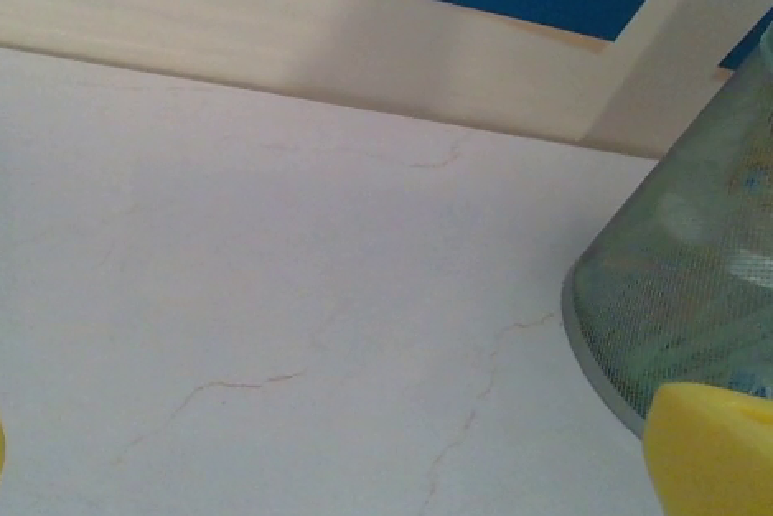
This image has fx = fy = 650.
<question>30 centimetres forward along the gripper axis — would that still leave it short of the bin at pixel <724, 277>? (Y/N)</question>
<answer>N</answer>
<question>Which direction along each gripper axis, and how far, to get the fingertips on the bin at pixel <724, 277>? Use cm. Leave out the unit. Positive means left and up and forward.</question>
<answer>[-23.5, -14.2, 24.3]</answer>
